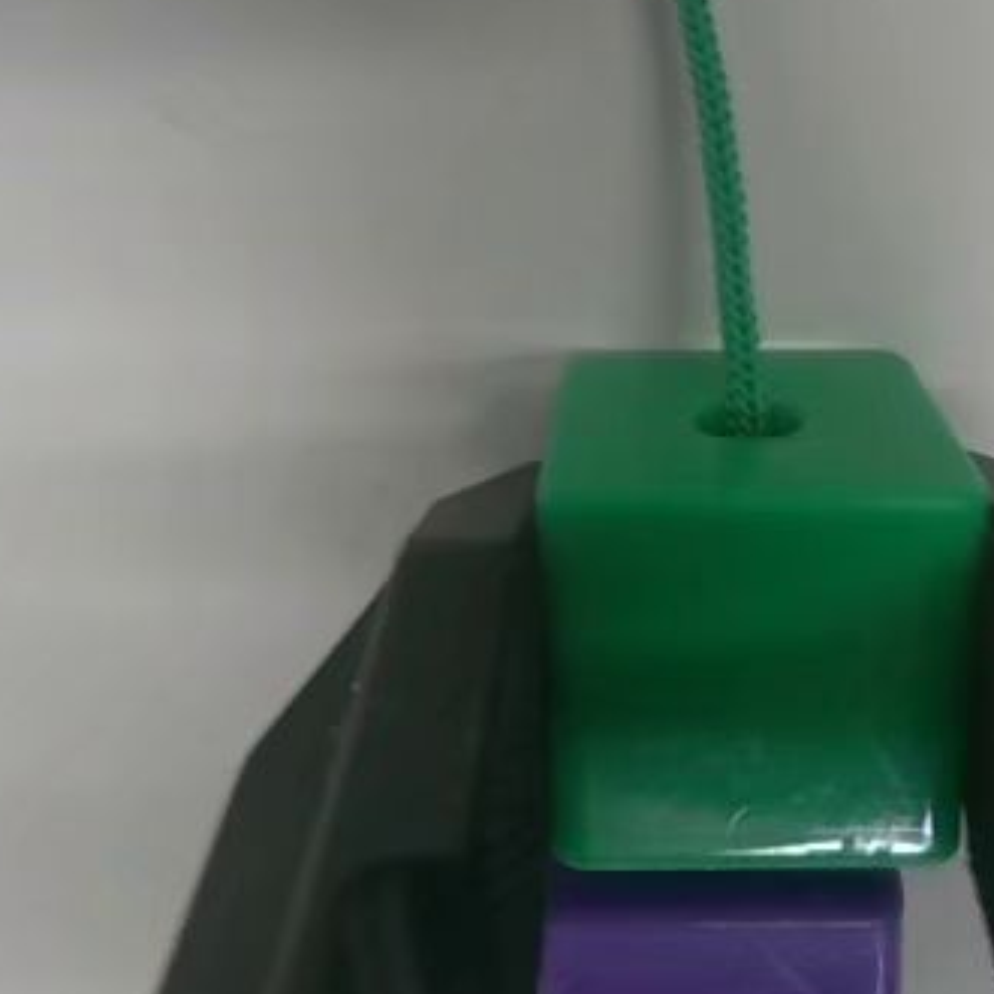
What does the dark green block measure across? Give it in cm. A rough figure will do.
3
